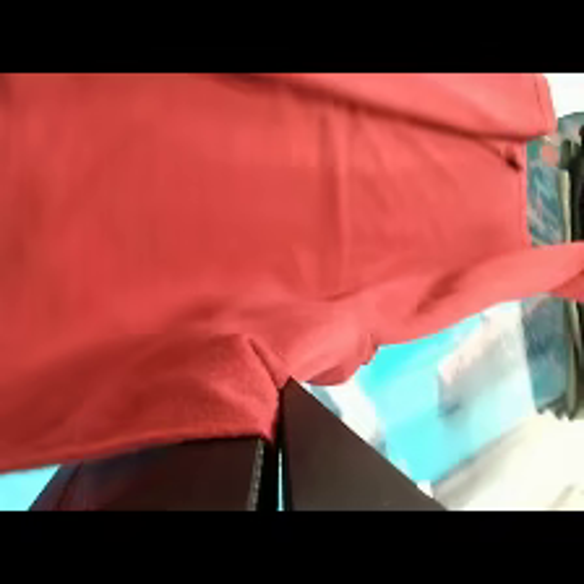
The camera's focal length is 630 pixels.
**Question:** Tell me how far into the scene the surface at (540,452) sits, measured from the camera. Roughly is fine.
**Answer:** 75 cm

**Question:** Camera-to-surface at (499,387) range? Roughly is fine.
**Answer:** 67 cm

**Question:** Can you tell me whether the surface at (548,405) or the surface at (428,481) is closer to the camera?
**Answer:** the surface at (428,481)

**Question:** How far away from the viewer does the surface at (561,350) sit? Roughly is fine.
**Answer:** 78 cm

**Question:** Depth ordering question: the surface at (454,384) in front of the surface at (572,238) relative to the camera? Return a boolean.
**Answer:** true

